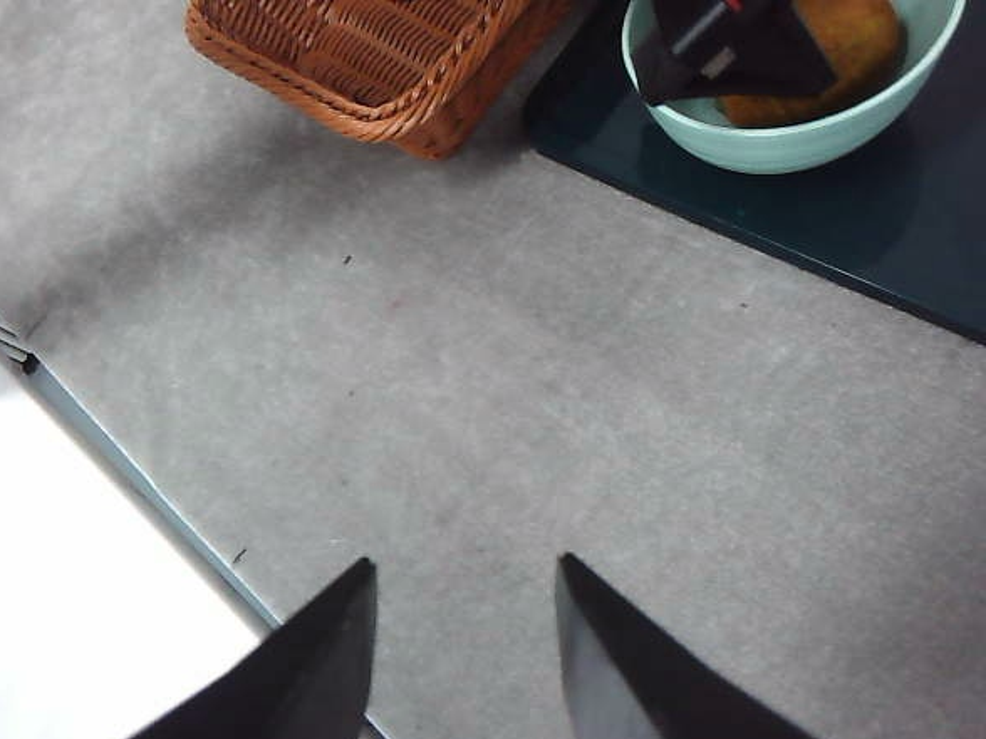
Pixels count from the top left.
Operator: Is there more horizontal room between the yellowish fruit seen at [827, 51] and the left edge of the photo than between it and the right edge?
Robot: yes
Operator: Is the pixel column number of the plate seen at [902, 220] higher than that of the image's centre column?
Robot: yes
